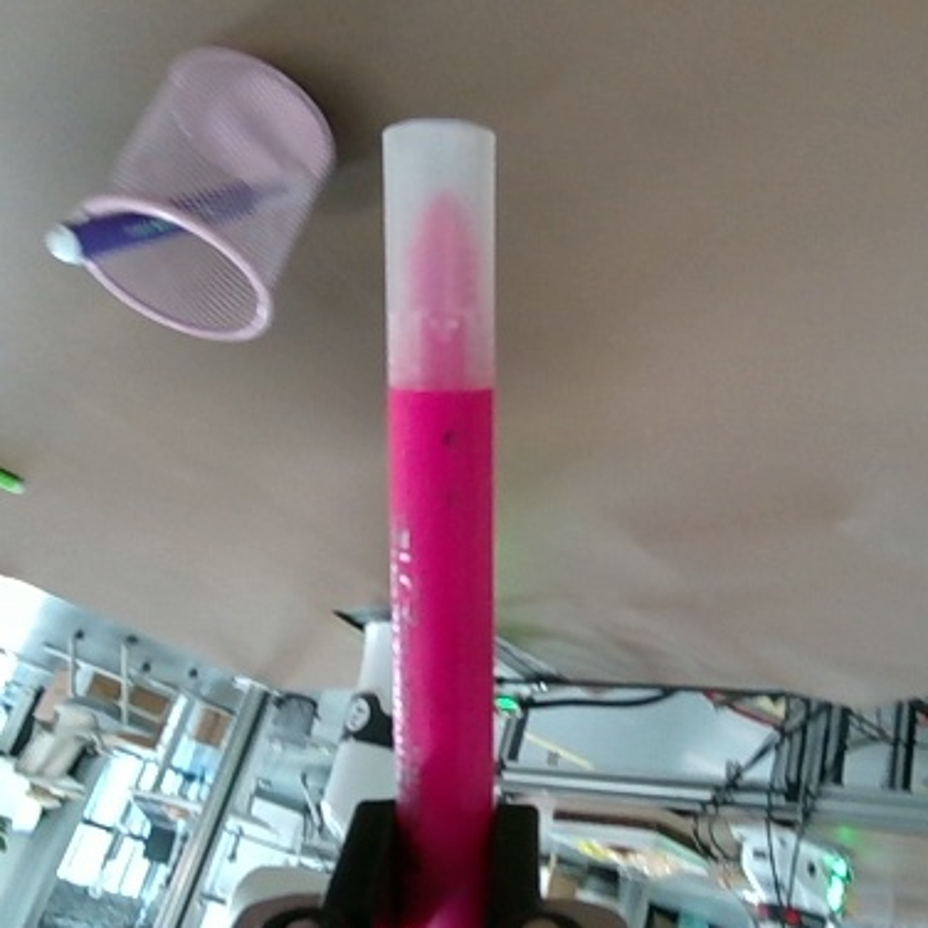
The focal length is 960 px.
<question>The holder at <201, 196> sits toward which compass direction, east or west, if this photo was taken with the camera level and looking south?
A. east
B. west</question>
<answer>A.</answer>
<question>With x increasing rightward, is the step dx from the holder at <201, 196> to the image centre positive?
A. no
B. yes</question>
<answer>B.</answer>
